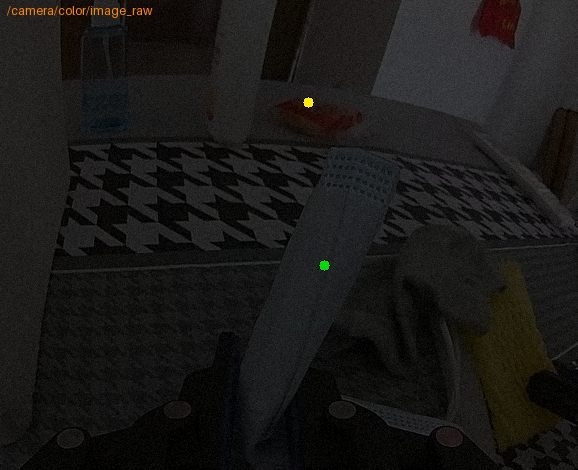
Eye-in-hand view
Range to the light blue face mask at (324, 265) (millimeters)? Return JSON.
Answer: {"result_mm": 85}
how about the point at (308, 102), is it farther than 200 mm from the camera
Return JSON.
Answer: {"result": true}
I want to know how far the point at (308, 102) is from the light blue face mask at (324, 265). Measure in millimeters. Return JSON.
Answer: {"result_mm": 268}
